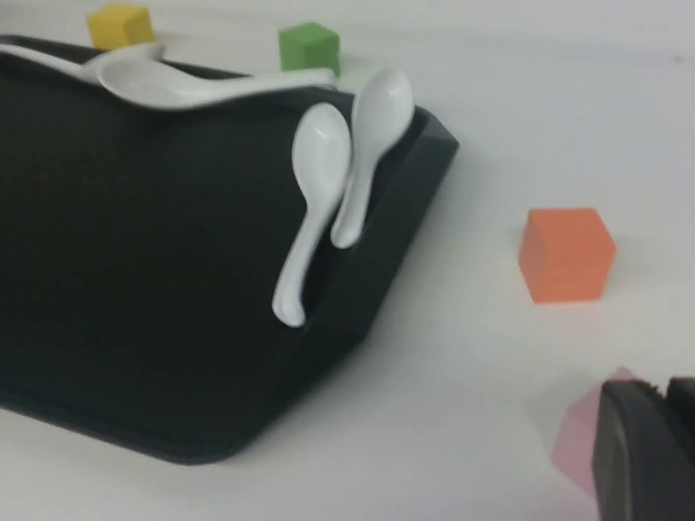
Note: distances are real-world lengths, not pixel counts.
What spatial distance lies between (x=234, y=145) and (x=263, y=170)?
37 mm

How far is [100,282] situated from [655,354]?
277mm

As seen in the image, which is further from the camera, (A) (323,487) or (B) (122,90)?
(B) (122,90)

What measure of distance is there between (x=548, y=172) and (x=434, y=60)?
183mm

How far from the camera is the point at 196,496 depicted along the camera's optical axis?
0.256m

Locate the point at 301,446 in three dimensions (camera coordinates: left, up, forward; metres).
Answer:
(0.019, -0.077, 0.271)

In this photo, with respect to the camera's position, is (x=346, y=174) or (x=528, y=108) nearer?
(x=346, y=174)

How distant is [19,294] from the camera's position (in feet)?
1.108

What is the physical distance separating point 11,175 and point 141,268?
0.429 feet

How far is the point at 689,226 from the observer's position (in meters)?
0.379

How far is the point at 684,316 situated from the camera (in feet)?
1.061

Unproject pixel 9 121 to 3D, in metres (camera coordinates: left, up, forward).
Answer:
(0.231, 0.095, 0.471)

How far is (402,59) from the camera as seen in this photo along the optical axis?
56.0cm

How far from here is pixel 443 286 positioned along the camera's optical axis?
0.343 m

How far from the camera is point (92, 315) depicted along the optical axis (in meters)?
0.326

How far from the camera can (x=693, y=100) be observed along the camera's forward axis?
50.2cm

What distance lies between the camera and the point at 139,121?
1.545ft

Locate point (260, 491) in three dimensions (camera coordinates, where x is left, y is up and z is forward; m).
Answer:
(0.034, -0.090, 0.256)

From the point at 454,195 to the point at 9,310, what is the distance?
0.250 meters

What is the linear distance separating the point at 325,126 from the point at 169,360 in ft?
0.577

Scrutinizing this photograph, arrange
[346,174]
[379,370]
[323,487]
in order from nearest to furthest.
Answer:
[323,487] → [379,370] → [346,174]

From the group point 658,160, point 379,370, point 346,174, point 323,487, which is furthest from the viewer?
point 658,160
